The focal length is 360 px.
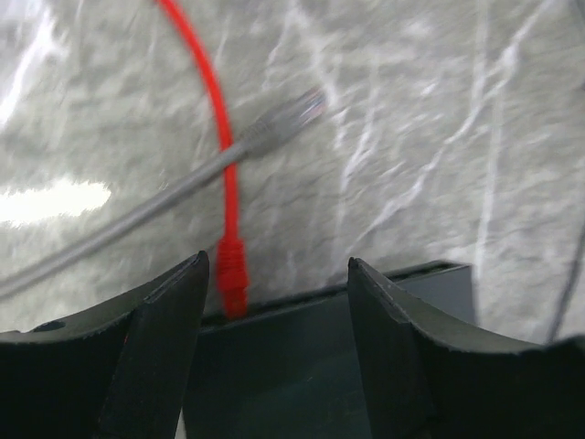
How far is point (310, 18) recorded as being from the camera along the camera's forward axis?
182 millimetres

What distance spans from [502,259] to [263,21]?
0.680ft

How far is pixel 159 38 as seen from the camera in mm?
155

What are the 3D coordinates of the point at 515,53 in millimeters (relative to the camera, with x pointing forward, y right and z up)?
(238, 151, 113)

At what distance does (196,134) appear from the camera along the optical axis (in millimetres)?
162

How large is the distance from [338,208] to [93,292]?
12.1cm

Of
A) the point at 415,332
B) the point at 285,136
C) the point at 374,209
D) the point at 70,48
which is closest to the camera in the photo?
the point at 415,332

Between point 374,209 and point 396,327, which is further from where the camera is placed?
point 374,209

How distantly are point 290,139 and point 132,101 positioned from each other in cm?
7.3

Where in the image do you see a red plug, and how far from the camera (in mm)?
[231, 274], 167 mm

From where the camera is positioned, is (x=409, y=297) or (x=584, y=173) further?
(x=584, y=173)

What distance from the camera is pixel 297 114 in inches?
7.10

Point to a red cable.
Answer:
(218, 110)

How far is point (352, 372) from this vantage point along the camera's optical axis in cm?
17.2

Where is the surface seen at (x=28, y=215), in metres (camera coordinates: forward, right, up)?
(0.139, -0.103, 0.003)

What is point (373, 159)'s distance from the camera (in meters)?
0.198

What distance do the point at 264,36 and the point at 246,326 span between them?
137 millimetres

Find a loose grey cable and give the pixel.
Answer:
[137,215]

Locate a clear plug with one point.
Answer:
[294, 112]

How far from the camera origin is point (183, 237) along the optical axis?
16.1 cm

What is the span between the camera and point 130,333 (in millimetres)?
81
